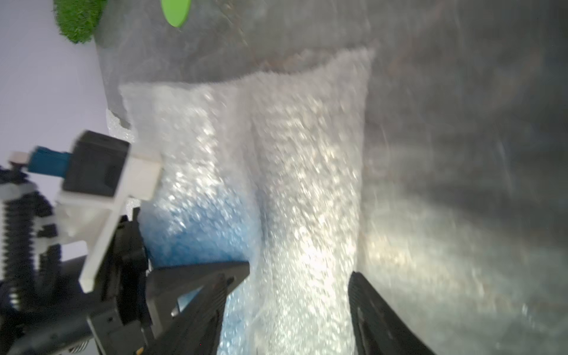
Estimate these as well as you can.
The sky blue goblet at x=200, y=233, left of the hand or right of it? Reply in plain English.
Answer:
To reach the sky blue goblet at x=200, y=233, the hand has to go left.
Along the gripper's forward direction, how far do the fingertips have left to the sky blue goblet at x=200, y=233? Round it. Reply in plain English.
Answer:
The forward offset of the sky blue goblet at x=200, y=233 from the gripper's fingertips along the approach axis is 5 centimetres.
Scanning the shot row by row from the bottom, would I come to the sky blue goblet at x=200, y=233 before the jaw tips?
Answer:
No.
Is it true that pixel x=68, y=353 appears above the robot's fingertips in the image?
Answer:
No.
